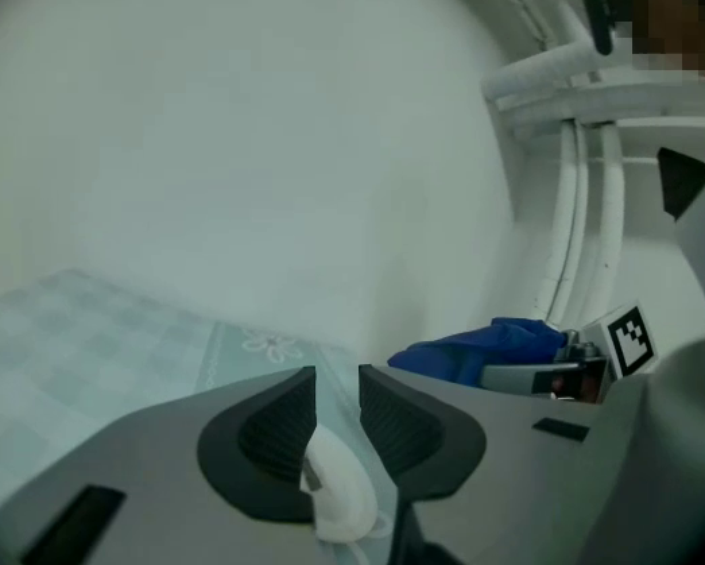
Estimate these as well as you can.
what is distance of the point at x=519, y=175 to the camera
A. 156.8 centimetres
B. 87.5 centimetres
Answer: B
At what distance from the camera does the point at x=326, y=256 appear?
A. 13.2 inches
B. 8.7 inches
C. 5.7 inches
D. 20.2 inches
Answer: D
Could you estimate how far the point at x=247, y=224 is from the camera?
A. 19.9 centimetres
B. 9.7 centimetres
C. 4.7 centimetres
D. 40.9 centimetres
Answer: D
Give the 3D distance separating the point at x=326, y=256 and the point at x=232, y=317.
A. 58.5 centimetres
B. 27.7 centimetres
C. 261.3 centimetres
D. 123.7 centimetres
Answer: B
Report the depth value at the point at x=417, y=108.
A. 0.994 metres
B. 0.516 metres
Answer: B
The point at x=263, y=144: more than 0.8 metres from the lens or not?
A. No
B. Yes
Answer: A
